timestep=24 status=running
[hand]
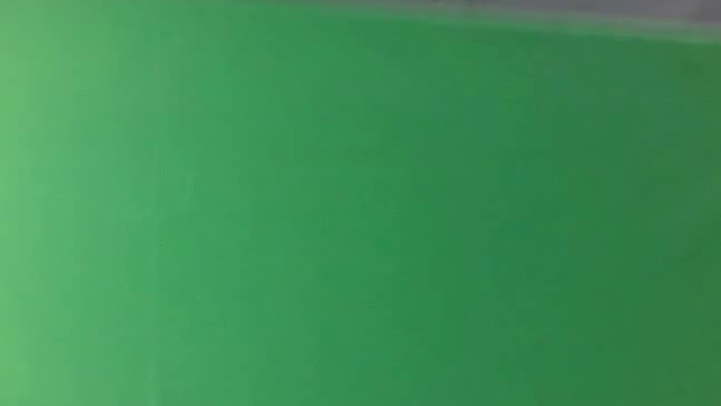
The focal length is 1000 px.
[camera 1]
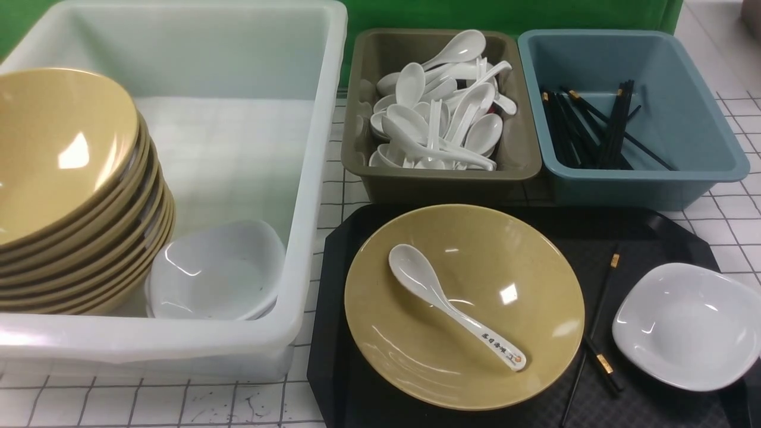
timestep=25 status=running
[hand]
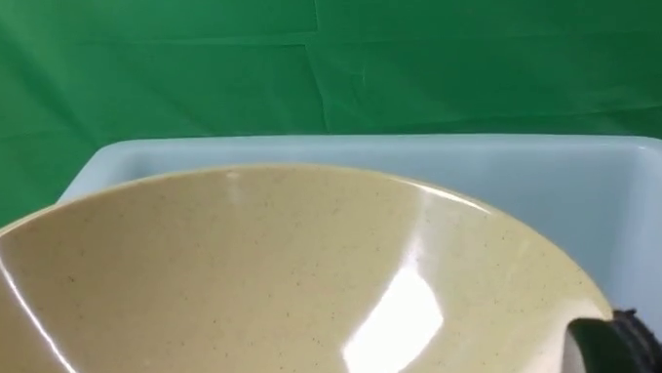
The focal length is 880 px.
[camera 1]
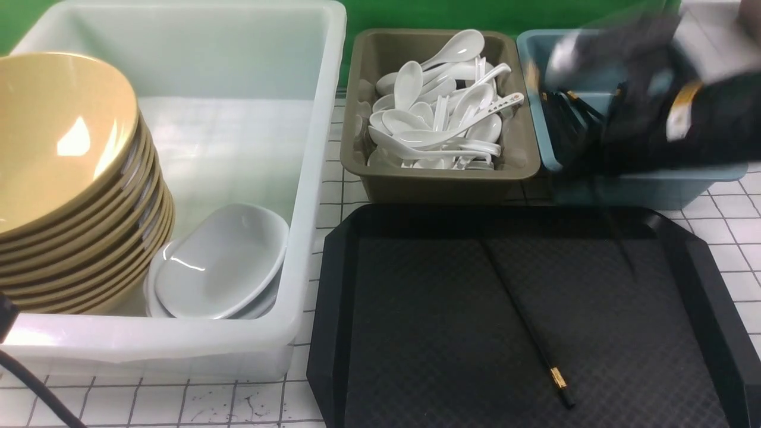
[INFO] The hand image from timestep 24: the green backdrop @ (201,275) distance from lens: 73.8 cm
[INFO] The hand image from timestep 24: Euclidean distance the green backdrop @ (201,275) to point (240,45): 18.9 cm
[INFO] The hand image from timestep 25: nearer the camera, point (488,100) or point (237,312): Point (237,312)
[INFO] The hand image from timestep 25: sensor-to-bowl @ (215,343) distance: 34.4 cm
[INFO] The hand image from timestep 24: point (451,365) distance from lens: 74.8 cm
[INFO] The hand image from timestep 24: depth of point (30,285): 71.7 cm
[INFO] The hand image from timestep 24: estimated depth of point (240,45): 79.8 cm
